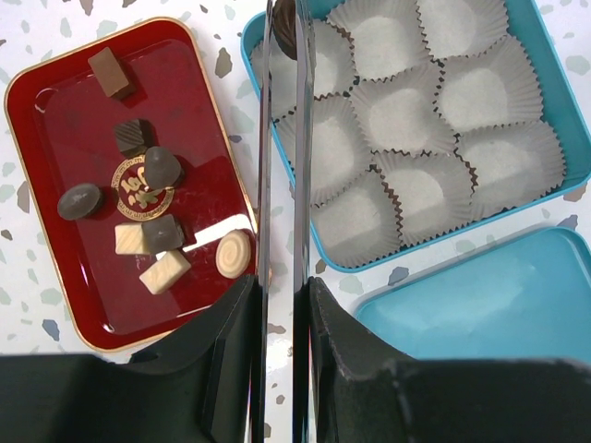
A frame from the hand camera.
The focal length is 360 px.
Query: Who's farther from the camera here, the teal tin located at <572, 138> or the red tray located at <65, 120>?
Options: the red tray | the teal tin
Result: the red tray
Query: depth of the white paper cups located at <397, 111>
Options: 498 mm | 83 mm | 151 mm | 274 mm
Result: 274 mm
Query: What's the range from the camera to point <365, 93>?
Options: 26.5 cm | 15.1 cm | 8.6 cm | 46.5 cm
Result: 26.5 cm
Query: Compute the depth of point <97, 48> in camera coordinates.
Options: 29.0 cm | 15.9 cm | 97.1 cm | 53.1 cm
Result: 29.0 cm
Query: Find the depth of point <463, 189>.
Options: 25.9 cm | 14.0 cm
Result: 25.9 cm
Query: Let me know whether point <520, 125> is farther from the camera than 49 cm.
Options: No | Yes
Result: No
